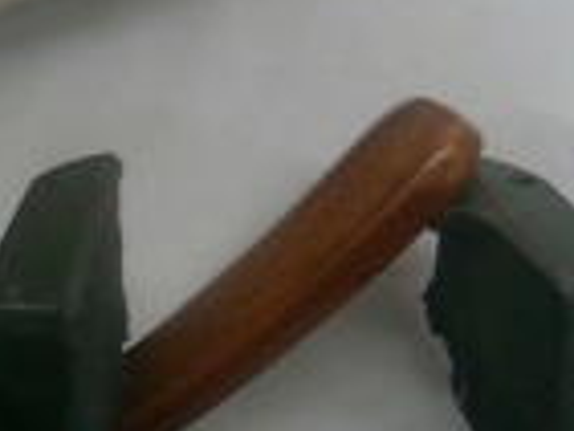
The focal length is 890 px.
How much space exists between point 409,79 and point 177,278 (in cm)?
4.5

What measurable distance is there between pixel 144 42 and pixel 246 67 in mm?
18

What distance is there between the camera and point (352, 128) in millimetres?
131

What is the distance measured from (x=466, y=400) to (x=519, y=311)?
1.17 inches

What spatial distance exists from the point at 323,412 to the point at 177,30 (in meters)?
0.064

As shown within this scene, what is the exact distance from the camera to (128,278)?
0.127 meters

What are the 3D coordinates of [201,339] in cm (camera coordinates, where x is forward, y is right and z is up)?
(9.1, -0.9, -1.3)

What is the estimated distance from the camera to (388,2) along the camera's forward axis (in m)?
0.137

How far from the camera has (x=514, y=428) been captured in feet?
0.268

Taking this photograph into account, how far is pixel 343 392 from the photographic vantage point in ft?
0.386

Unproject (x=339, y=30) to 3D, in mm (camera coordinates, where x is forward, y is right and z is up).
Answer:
(137, 8, 29)

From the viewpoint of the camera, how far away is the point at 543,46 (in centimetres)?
13.1

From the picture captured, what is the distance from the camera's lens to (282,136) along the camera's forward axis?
0.132 meters

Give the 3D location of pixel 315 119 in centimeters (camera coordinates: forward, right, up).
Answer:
(13.2, 0.4, 1.4)

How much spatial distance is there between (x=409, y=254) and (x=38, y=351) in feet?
0.212

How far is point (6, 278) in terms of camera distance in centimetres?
7.4

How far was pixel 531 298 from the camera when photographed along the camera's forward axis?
3.05 inches
